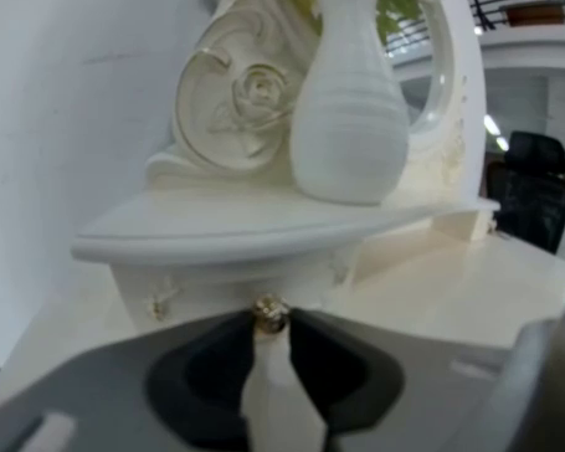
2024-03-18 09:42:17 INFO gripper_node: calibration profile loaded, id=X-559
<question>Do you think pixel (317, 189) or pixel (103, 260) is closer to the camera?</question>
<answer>The closer one is pixel (103, 260).</answer>
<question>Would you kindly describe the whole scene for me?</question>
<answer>A robot gripper with dark fingers is reaching toward a small ornate metallic knob on a piece of white furniture. Above it, a ribbed white vase stands on a curved ledge beside a carved rose decoration. A plain pale wall is on the left, and a room with ceiling lights and a black chair is visible on the right.</answer>
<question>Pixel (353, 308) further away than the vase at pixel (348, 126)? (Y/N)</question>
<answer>Y</answer>
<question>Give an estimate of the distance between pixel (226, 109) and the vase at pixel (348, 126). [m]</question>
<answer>Estimated: 0.117 m.</answer>
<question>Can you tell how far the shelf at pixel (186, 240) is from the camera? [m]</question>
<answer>I'd say 0.067 m.</answer>
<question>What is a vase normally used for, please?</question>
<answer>Holding flowers</answer>
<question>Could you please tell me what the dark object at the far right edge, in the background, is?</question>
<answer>A black office chair</answer>
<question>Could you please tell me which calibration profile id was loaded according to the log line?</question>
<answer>X-559</answer>
